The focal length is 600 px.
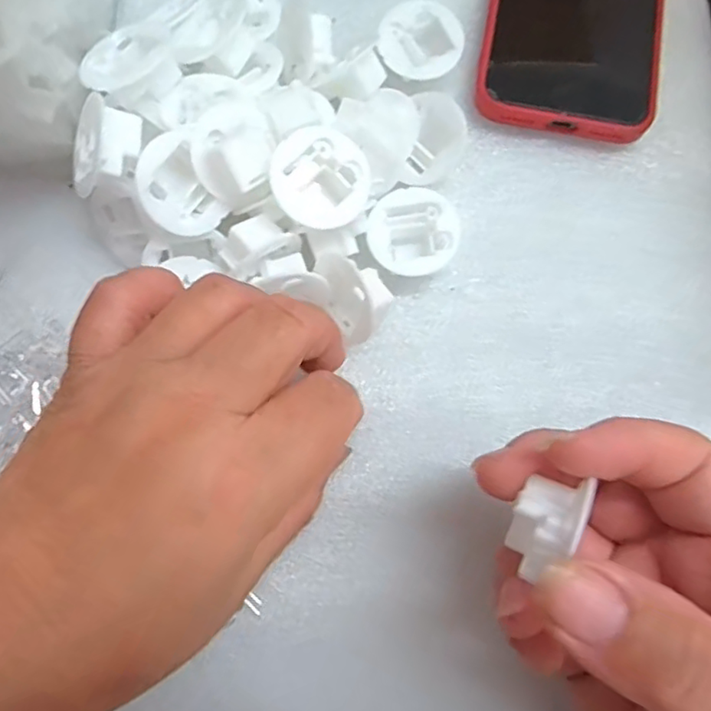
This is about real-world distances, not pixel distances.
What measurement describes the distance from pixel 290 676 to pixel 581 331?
16.0 centimetres

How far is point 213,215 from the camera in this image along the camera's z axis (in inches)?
8.18

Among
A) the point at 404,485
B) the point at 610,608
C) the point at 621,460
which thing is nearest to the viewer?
the point at 610,608

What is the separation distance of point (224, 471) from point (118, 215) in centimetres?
12.0

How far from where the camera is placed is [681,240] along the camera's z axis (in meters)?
0.232

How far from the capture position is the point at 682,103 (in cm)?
24.2

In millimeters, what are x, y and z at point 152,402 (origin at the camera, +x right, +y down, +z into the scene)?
(-50, 12, 149)

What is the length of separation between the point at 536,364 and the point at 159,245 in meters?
0.142

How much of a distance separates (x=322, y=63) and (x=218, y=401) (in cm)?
14.2

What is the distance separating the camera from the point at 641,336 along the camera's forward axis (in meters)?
0.224

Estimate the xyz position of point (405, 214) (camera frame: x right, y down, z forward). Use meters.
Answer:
(0.018, -0.052, 0.220)

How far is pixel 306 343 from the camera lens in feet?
0.552

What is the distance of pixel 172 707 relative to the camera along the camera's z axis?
20.0cm

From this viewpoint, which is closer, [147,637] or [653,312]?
[147,637]

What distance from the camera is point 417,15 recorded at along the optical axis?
0.764 feet

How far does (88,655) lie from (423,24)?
0.237 meters

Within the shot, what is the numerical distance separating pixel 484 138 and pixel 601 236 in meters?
0.060

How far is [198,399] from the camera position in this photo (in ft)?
0.494

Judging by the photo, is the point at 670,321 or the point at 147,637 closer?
the point at 147,637

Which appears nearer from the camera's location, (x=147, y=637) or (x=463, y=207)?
(x=147, y=637)

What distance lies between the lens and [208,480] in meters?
0.142

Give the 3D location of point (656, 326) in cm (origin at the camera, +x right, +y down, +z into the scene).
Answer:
(11.3, -1.1, 22.5)

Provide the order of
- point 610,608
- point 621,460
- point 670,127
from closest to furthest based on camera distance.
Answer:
point 610,608 < point 621,460 < point 670,127
